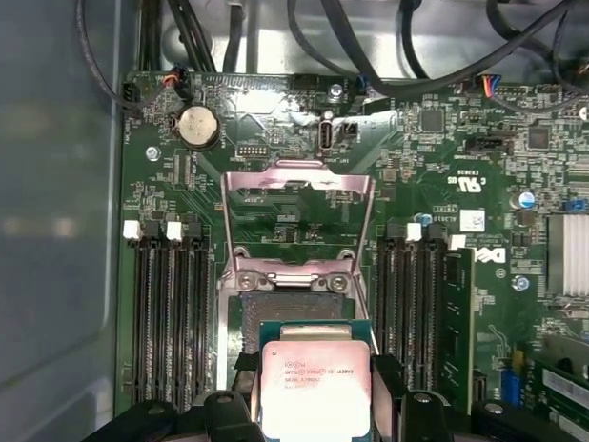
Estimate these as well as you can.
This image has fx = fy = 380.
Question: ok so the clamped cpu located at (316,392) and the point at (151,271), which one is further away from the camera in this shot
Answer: the point at (151,271)

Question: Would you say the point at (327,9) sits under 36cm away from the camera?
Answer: yes

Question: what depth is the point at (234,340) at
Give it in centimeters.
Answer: around 19.6cm

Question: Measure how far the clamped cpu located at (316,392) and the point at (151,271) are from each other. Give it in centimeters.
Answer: around 10.6cm

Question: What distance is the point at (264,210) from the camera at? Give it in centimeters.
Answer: around 20.0cm

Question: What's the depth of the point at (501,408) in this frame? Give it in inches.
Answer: around 4.0in

